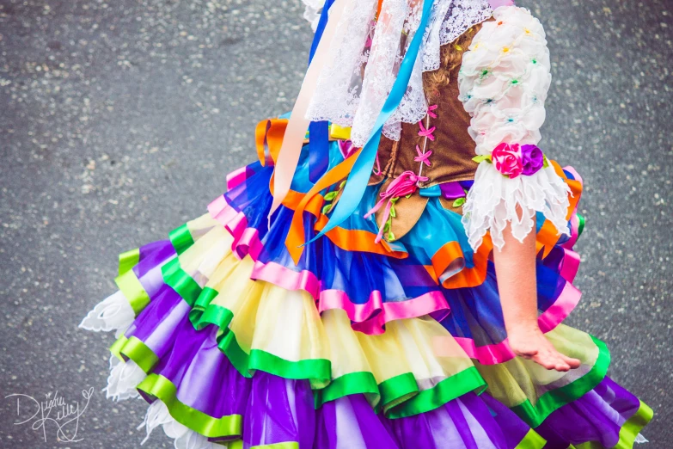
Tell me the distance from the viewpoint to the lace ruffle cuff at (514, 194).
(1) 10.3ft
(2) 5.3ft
(2) 5.3ft
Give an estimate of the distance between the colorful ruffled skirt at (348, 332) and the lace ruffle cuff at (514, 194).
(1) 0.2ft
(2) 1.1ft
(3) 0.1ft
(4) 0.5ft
(2) 1.1ft
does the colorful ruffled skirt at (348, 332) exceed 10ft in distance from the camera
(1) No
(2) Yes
(1) No
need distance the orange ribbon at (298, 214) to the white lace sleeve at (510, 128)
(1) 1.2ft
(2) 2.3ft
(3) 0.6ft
(1) 1.2ft
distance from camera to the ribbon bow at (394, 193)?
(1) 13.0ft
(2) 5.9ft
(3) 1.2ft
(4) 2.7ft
(2) 5.9ft
